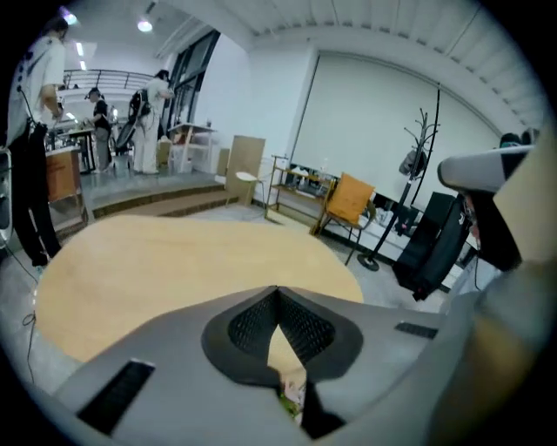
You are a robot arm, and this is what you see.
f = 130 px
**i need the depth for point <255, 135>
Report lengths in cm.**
172.6 centimetres

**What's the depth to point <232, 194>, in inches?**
78.9 inches

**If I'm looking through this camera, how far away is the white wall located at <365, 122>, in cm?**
122.1 centimetres

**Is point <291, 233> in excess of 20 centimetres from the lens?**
yep

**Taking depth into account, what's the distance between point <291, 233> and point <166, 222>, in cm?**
49.9 centimetres

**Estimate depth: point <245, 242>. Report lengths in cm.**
42.7 centimetres

